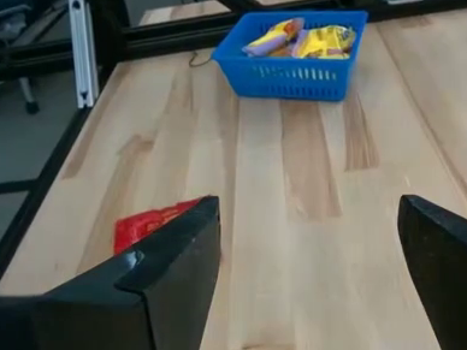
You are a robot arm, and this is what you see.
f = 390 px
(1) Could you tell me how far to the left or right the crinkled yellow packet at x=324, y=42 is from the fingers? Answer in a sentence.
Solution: The sideways correction needed to align the end effector with the crinkled yellow packet at x=324, y=42 is 3.3 cm to the right.
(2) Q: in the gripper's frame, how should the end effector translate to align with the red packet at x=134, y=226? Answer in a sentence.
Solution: The lateral and vertical move bringing the gripper in line with the red packet at x=134, y=226 is 13.4 cm to the left and 11.7 cm down.
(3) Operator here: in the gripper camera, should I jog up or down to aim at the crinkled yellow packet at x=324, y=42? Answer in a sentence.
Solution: In the wrist camera image, pointing straight at the crinkled yellow packet at x=324, y=42 requires the gripper to move up.
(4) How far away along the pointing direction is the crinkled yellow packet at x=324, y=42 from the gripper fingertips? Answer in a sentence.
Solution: Along the tool axis, the crinkled yellow packet at x=324, y=42 sits beyond the tool tip by 34.9 cm.
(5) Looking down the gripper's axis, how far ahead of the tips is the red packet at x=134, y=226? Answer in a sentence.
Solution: Counting only the direction the gripper points, the red packet at x=134, y=226 is ahead of the jaw tips by 18.4 cm.
